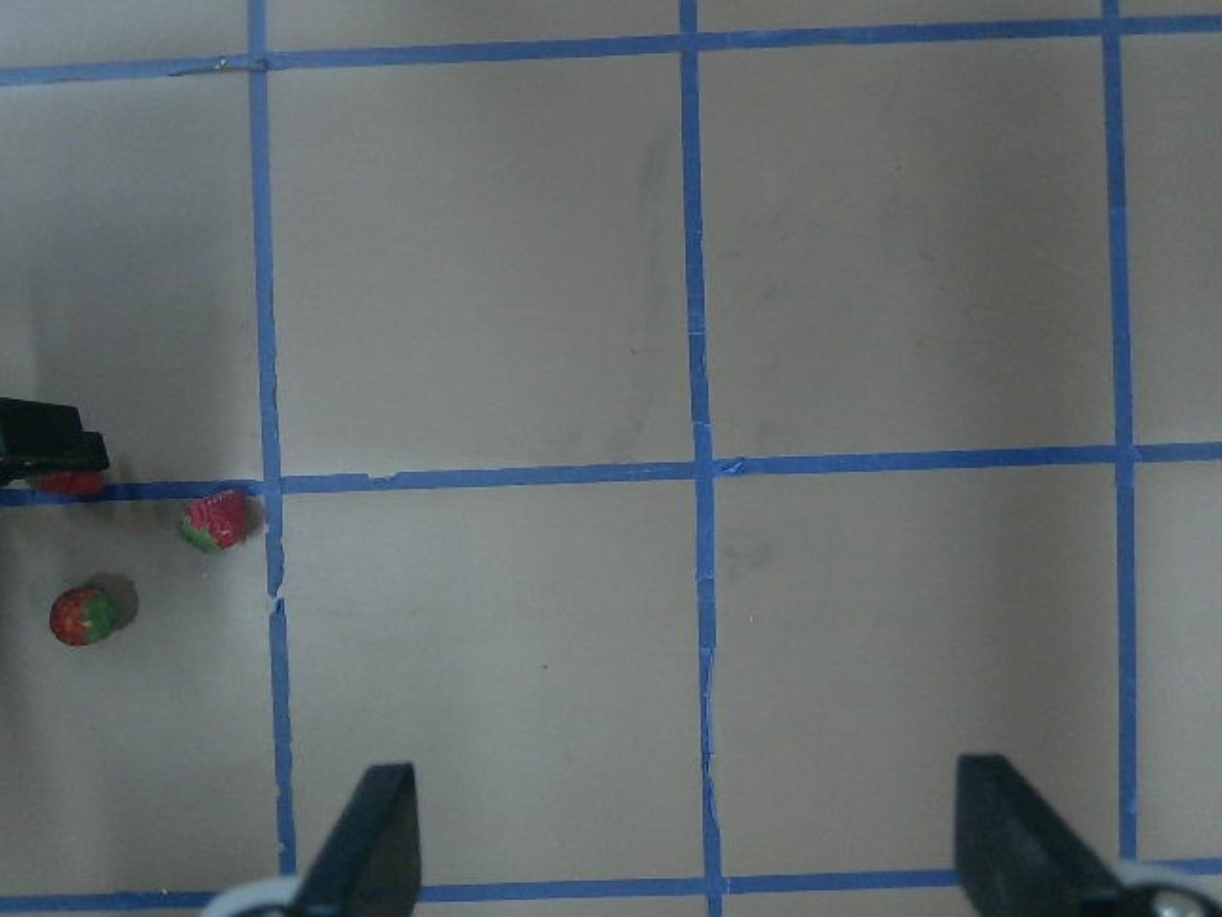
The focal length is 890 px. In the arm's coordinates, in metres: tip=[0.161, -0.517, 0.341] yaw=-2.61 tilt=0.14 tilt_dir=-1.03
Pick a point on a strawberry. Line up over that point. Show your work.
Strawberry: pixel (214, 520)
Going straight down, the gripper lands at: (643, 586)
Error right in the picture ≈ -0.227 m
Error up in the picture ≈ 0.043 m
Picture right, in the arm's axes = (cos(yaw), sin(yaw)) = (cos(-2.61), sin(-2.61)) = (-0.862, -0.507)
Picture up, in the arm's axes = (-sin(yaw), cos(yaw)) = (0.507, -0.862)
Move = error right · picture right + error up · picture up = -0.227 · (-0.862, -0.507) + 0.043 · (0.507, -0.862) = (0.217, 0.078) m
Target = tip + move = (0.161, -0.517) + (0.217, 0.078) = (0.378, -0.439) m
Distance to move = √(0.217² + 0.078²) = 0.231 m
Already lined up (within 0.02 m)? 0.231 ≥ 0.02, so no
